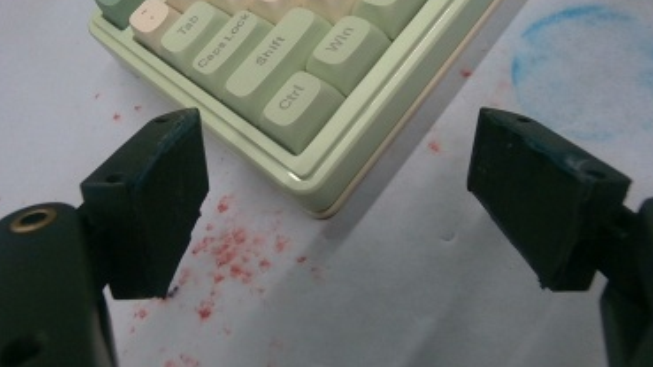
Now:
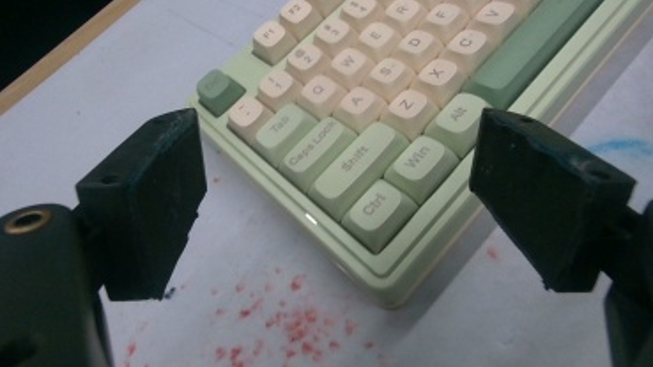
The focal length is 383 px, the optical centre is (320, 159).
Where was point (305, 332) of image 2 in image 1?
[233, 254]
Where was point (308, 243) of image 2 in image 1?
[236, 161]
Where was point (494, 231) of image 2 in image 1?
[437, 122]
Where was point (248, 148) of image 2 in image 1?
[155, 57]
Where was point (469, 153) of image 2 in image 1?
[402, 32]
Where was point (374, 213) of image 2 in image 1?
[290, 107]
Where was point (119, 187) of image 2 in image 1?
on the gripper
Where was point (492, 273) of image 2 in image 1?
[434, 168]
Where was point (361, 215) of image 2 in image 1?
[277, 111]
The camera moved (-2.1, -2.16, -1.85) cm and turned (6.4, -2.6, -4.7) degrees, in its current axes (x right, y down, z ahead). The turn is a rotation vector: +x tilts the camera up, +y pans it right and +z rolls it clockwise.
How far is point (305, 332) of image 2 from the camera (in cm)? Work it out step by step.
Match in image 1: (233, 254)
Lens distortion: small
Without the rotation = (233, 254) rotated by (-6.4, 2.6, 4.7) degrees = (239, 293)
Parallax in x = 239 - 305 = -66 px
Pixels from centre = 239 - 320 = -81 px
Depth = (focal length · move right - pixels from centre · move ahead) / parallax = (383 · (-2.1) - (-81) · (-1.85)) / (-66) = (-804.3 - 149.85) / (-66) = -954.15 / (-66) = 14.5 cm
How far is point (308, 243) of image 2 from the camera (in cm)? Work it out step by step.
Match in image 1: (236, 161)
Lens distortion: small
Without the rotation = (236, 161) rotated by (-6.4, 2.6, 4.7) degrees = (252, 198)
Parallax in x = 252 - 308 = -56 px
Pixels from centre = 252 - 320 = -68 px
Depth = (focal length · move right - pixels from centre · move ahead) / parallax = (383 · (-2.1) - (-68) · (-1.85)) / (-56) = (-804.3 - 125.8) / (-56) = -930.1 / (-56) = 16.6 cm
